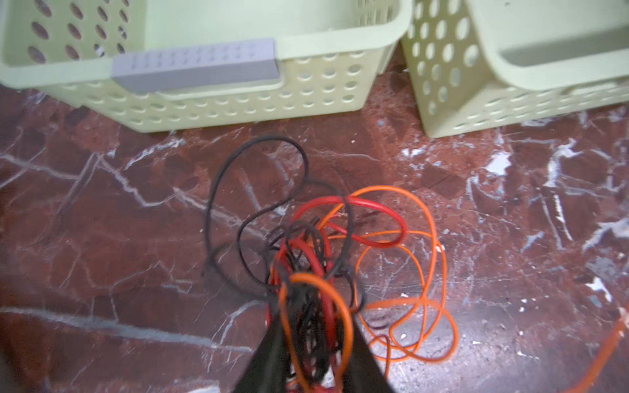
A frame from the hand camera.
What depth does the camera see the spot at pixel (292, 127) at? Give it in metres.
about 0.185 metres
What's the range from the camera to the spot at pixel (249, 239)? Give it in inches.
about 6.8 inches
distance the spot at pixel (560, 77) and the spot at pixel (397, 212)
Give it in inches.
about 4.1 inches
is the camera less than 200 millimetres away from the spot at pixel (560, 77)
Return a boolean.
true
